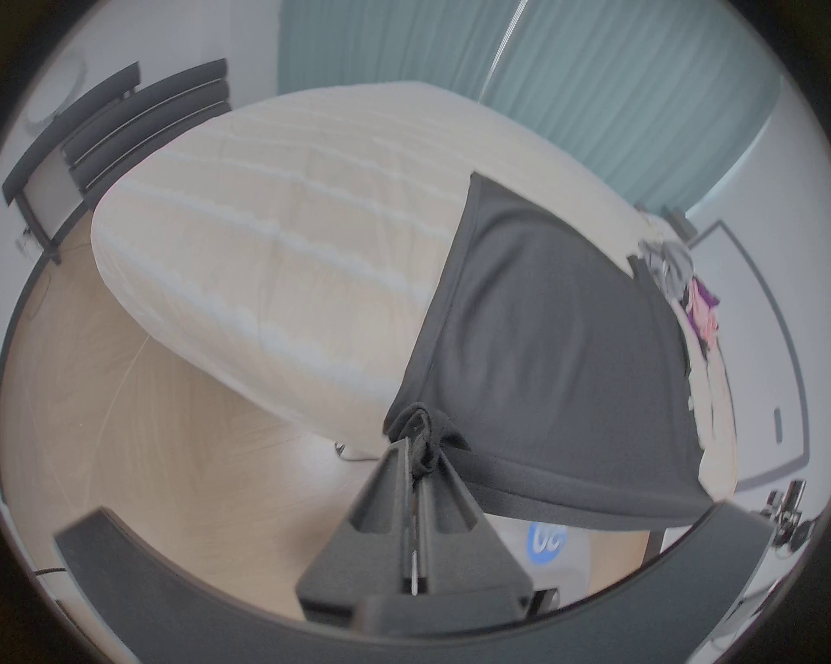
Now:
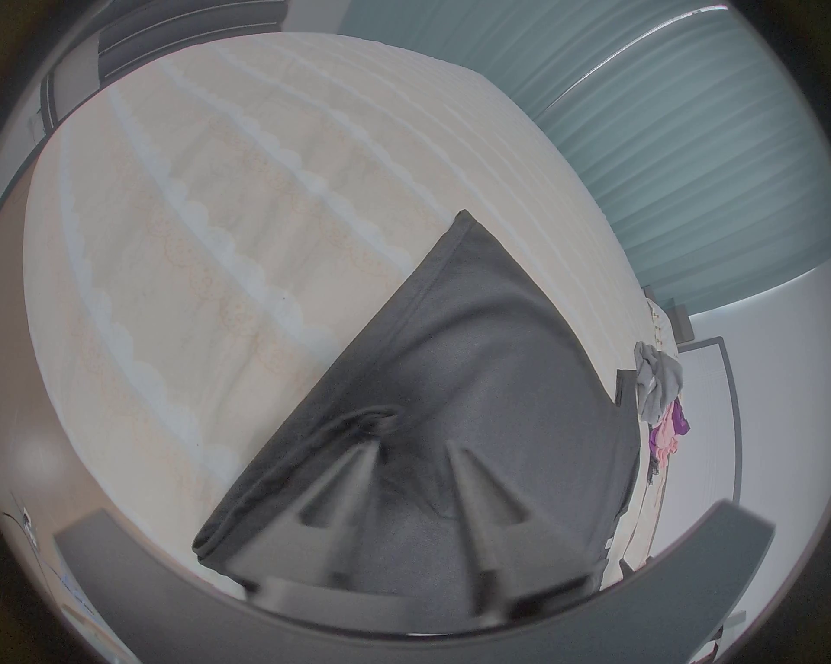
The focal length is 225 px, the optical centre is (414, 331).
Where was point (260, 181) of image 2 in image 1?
[365, 181]
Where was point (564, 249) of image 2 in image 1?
[545, 186]
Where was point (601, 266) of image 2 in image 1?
[582, 193]
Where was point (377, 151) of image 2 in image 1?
[411, 158]
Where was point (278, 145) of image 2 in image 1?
[359, 163]
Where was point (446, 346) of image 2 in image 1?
[502, 237]
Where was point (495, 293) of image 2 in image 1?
[514, 212]
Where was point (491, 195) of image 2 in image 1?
[483, 165]
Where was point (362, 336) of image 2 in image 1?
[461, 236]
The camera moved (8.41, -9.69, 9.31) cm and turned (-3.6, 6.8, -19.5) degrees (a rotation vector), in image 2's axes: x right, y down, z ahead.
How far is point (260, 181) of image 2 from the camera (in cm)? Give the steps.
In image 1: (365, 181)
Lens distortion: too large to triangulate
Depth by eye ≈ 11.3 cm
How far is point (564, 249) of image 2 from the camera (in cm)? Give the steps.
In image 1: (545, 186)
Lens distortion: too large to triangulate
Depth by eye ≈ 30.8 cm
